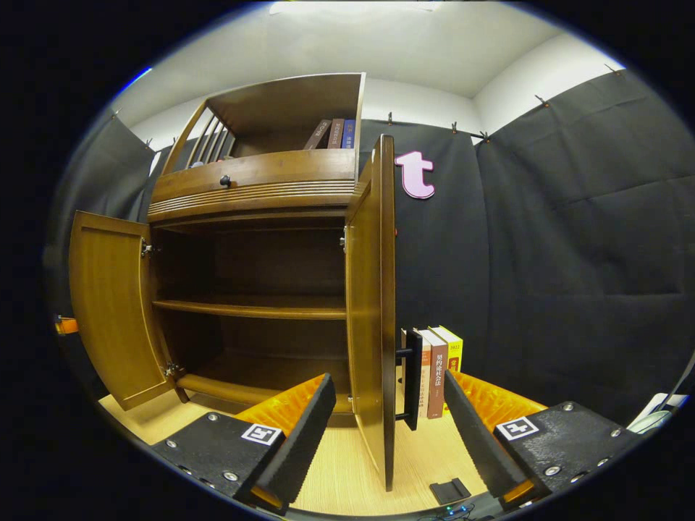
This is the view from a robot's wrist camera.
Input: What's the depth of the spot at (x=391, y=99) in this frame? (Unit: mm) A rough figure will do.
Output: 1492
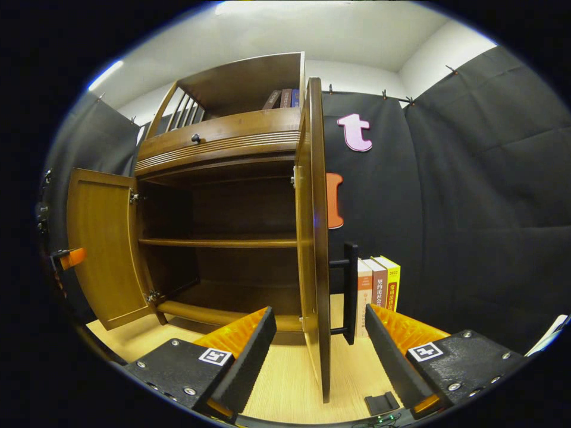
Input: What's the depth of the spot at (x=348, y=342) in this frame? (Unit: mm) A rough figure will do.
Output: 172
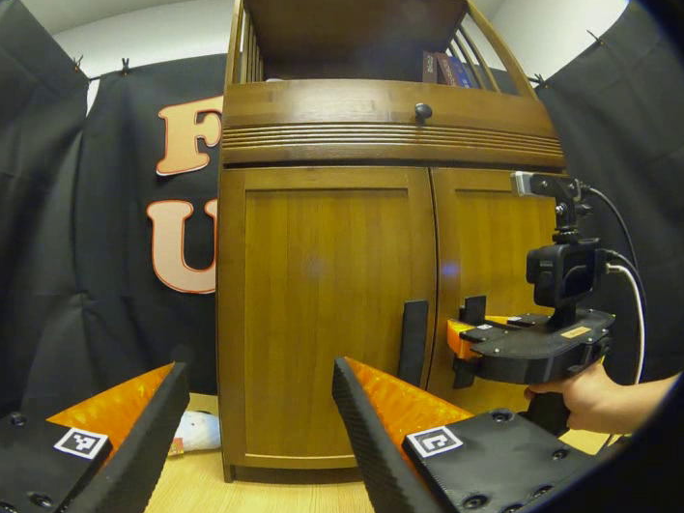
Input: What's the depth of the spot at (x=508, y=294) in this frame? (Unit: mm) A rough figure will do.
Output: 410
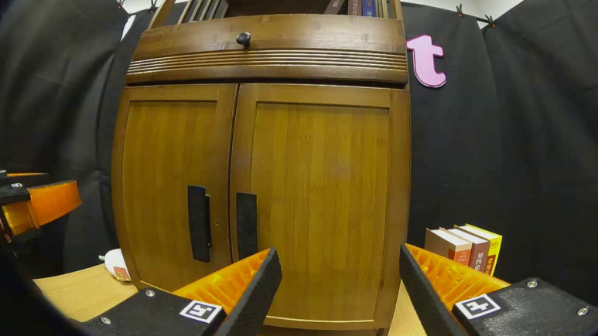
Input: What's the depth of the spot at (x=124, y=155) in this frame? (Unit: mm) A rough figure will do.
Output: 432
